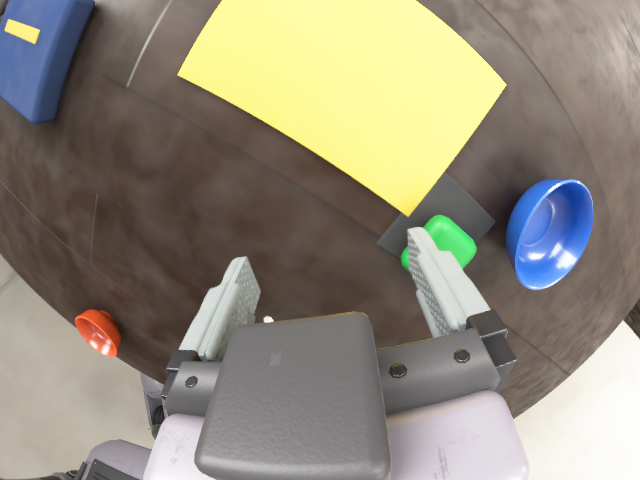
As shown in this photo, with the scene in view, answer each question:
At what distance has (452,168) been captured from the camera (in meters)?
0.159

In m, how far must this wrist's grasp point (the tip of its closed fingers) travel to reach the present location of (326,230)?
0.031

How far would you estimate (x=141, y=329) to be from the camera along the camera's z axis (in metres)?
0.238

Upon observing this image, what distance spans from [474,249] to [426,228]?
39 mm

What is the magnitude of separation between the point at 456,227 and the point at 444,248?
0.052ft

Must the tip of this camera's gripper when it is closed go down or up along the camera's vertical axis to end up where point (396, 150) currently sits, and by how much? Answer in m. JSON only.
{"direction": "up", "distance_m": 0.069}

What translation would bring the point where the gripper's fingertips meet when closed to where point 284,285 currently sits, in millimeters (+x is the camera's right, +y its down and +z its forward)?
(-33, 22, 45)

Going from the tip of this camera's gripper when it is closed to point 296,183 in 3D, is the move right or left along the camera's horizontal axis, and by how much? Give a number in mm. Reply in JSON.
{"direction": "left", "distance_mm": 20}

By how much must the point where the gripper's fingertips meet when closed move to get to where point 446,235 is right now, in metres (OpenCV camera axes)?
(0.073, -0.016, -0.005)

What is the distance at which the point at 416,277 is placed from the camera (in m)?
0.140

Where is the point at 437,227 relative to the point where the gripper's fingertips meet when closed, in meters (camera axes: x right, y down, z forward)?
(0.067, -0.021, -0.004)

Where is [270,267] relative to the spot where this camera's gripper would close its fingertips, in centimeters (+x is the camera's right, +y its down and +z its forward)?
(-4.2, 0.7, 3.8)

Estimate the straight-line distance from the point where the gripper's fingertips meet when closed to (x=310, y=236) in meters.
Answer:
0.032

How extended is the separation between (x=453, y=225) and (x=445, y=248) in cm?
1.6

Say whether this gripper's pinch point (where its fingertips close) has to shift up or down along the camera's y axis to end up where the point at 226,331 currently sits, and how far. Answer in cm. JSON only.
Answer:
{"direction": "down", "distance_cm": 2.8}

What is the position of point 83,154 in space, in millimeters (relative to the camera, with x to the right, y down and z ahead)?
(-196, -71, 151)

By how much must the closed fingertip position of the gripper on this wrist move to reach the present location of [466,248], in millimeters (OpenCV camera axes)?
(91, -8, 0)

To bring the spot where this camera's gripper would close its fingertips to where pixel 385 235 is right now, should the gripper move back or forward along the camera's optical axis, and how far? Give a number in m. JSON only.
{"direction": "forward", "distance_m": 0.023}

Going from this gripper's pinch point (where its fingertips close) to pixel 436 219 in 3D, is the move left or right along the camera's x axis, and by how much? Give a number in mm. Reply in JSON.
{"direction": "right", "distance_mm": 68}

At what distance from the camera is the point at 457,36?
11.6 cm
